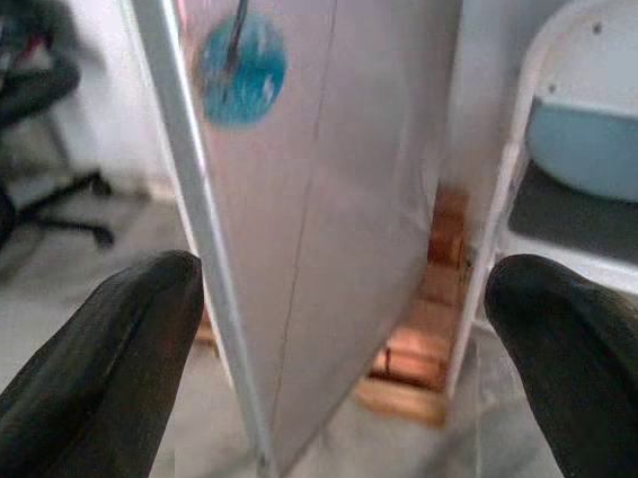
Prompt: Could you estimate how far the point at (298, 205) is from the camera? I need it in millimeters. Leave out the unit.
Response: 372

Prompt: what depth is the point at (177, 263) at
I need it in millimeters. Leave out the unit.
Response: 92

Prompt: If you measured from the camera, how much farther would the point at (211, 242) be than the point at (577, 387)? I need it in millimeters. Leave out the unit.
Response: 234

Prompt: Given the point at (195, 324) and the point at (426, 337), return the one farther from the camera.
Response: point at (426, 337)

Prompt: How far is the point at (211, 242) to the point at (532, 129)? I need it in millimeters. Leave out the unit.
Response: 521

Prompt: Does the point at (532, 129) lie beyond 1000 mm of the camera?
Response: No

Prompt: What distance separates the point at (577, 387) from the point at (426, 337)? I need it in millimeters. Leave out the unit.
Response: 749

